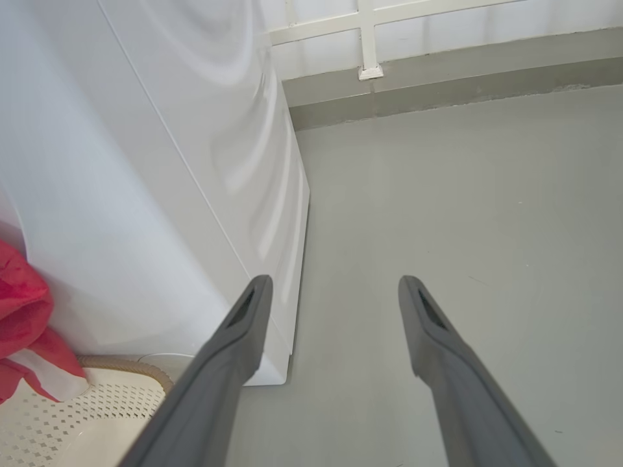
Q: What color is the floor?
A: The floor is grey.
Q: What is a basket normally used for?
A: A basket is normally used for holding or carrying things, such as laundry.
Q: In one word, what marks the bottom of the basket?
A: Holes
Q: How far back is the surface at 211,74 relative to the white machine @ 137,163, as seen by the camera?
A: 3.8 in.
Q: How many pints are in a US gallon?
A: There are eight pints in a US gallon.
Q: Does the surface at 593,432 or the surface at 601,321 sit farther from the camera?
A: The surface at 601,321.
